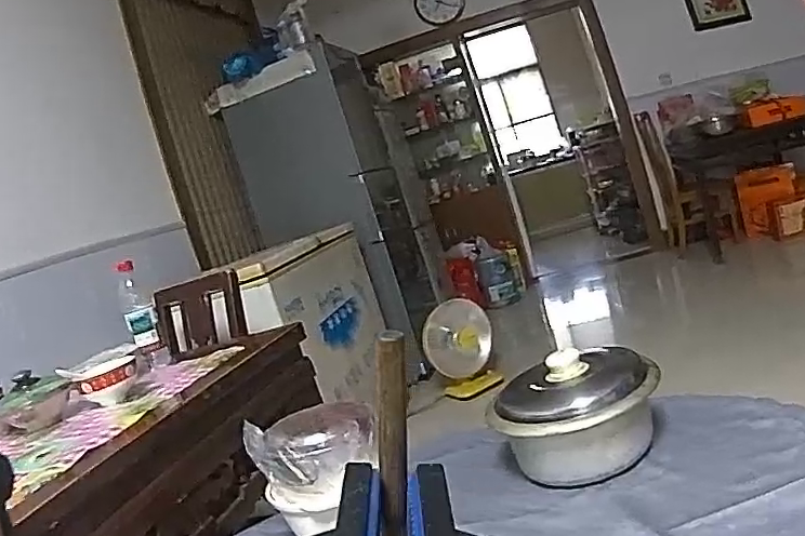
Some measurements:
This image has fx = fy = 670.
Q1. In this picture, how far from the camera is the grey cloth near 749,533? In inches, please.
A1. around 21.2 inches

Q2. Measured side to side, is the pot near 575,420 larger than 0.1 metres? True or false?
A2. true

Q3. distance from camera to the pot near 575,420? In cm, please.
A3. around 71.8 centimetres

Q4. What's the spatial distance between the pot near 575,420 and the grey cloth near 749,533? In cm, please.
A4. around 24.0 centimetres

